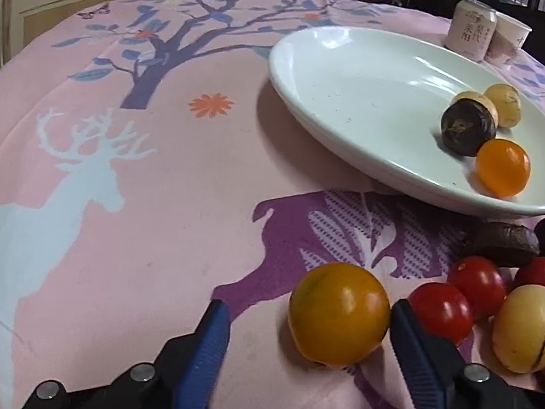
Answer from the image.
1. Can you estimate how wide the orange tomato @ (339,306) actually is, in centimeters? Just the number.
3.5
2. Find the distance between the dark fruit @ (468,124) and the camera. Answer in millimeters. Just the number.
209
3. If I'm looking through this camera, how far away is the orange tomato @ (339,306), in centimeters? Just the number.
10.7
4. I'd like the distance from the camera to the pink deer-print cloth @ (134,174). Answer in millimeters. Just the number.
177
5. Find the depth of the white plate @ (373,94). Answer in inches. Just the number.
10.3
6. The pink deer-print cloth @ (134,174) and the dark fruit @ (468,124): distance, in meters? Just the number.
0.217
